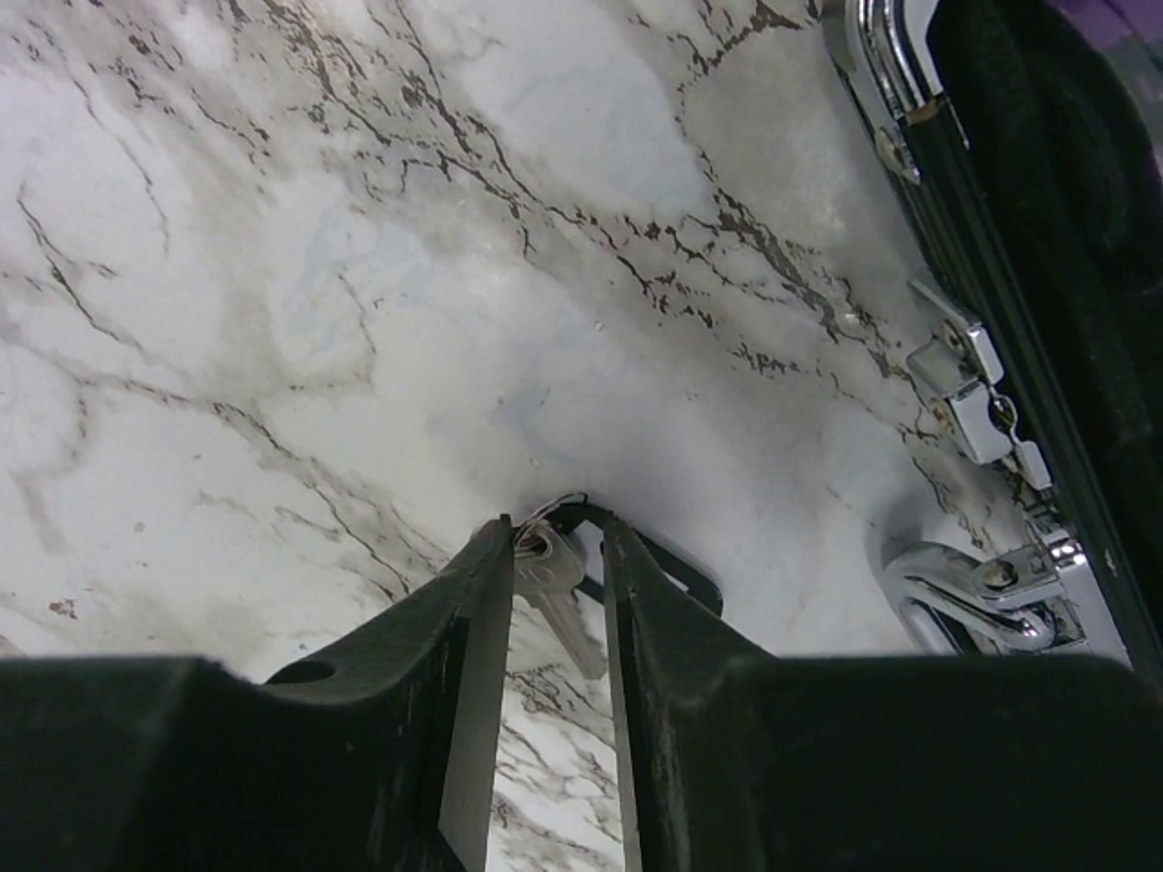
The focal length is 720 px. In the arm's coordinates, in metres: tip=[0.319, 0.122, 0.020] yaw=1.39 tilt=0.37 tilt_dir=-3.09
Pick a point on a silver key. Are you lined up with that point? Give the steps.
Silver key: at (551, 567)
Where the gripper would land: (560, 519)
Error right in the image ≈ -0.002 m
Error up in the image ≈ -0.013 m
Image right, in the arm's axes = (cos(yaw), sin(yaw)) = (cos(1.39), sin(1.39)) = (0.180, 0.984)
Image up, in the arm's axes = (-sin(yaw), cos(yaw)) = (-0.984, 0.180)
Move = error right × image right + error up × image up = -0.002 × (0.180, 0.984) + (-0.013) × (-0.984, 0.180) = (0.012, -0.004) m
Target = tip + move = (0.319, 0.122) + (0.012, -0.004) = (0.331, 0.118) m
Distance to move = √(0.012² + (-0.004)²) = 0.013 m
Lined up (within 0.02 m)? 0.013 < 0.02, so yes
